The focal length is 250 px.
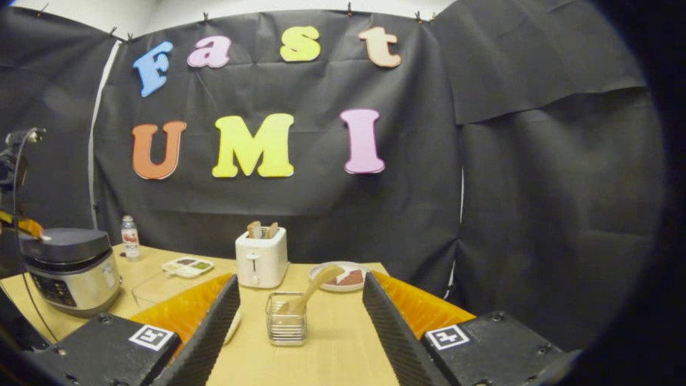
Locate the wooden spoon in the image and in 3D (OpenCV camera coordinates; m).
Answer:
(316, 285), at (-0.042, 0.193, 0.414)

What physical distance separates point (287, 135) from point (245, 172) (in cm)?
25.5

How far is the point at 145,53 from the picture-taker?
0.832 meters

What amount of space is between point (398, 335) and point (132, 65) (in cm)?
168.6

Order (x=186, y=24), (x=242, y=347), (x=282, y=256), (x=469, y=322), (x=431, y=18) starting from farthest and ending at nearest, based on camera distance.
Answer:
(x=431, y=18) → (x=186, y=24) → (x=282, y=256) → (x=242, y=347) → (x=469, y=322)

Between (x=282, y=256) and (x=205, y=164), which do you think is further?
(x=205, y=164)

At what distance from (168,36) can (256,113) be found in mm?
893

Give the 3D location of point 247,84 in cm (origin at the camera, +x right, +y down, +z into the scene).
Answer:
(-42.5, -57.4, 96.9)

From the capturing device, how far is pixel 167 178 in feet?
2.940

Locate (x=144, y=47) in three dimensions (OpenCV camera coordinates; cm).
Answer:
(-112.6, -99.0, 81.9)

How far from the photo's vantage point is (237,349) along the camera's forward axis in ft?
1.139

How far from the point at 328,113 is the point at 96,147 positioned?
1260 millimetres

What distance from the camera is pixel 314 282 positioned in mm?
416

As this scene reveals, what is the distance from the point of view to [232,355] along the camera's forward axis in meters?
0.324

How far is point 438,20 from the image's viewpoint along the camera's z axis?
3.206ft

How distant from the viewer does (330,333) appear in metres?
0.449

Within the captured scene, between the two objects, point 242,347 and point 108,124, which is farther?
point 108,124

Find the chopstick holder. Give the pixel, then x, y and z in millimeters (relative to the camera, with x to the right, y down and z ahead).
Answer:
(287, 320), at (-92, 272, 391)

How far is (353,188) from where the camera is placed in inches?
38.78
